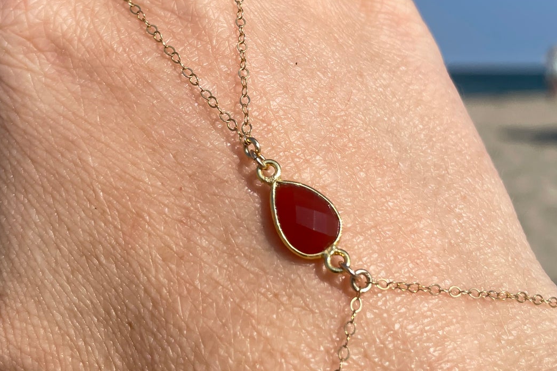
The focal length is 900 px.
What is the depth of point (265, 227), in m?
0.151
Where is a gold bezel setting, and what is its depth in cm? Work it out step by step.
Position in the image: (281, 230)
Endpoints: (275, 178), (326, 255)
Span in the image = sqrt((326 - 275)**2 + (255 - 178)**2) = 92 px
Actual span ~ 1.5 cm
Distance from the camera = focal length * actual span / span in the image = 900 * 1.5 / 92 = 14.7 cm
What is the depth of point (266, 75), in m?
0.169
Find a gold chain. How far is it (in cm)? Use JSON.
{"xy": [172, 50], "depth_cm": 16.8}
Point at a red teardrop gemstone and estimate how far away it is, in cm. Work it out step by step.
Position in the image: (305, 218)
Endpoints: (277, 182), (328, 248)
Span in the image = sqrt((328 - 277)**2 + (248 - 182)**2) = 83 px
Actual span ~ 1.4 cm
Distance from the camera = focal length * actual span / span in the image = 900 * 1.4 / 83 = 15.2 cm
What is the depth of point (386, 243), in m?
0.152
